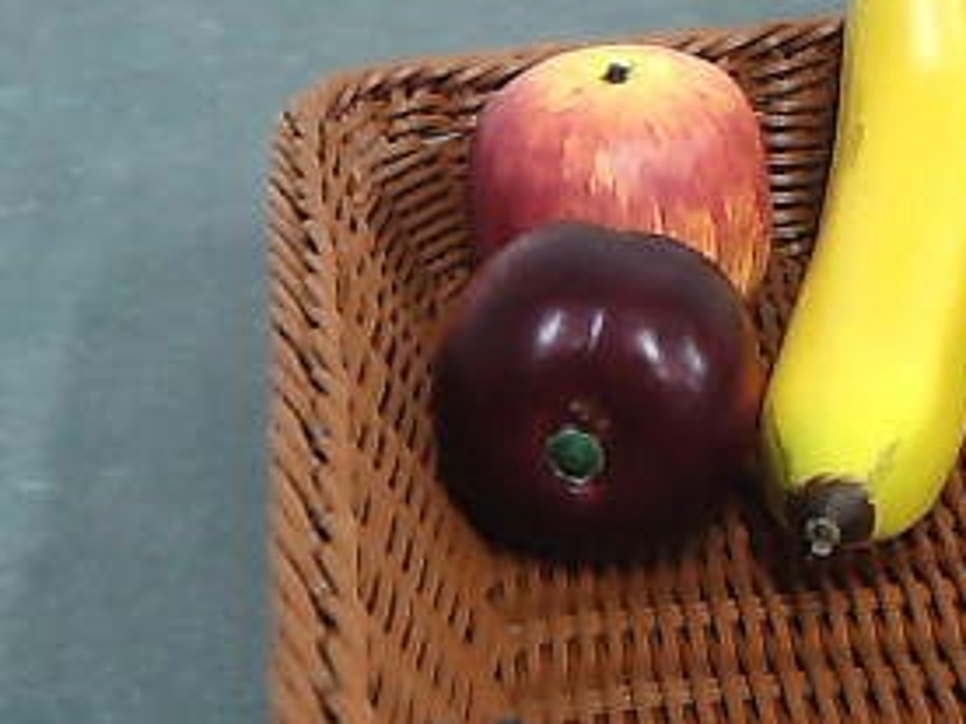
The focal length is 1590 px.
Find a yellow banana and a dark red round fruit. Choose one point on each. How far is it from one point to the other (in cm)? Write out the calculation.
Yellow banana: at (873, 389), depth ≈ 29.7 cm
Dark red round fruit: at (600, 375), depth ≈ 28.9 cm
Difference across the image ≈ 5.2 cm
Depth difference = 29.7 - 28.9 = 0.8 cm
Distance = √(difference across the image² + depth difference²) = √(5.2² + 0.8²) = 5.3 cm
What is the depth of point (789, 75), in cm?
41.0
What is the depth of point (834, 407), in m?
0.293
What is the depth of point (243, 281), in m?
0.447
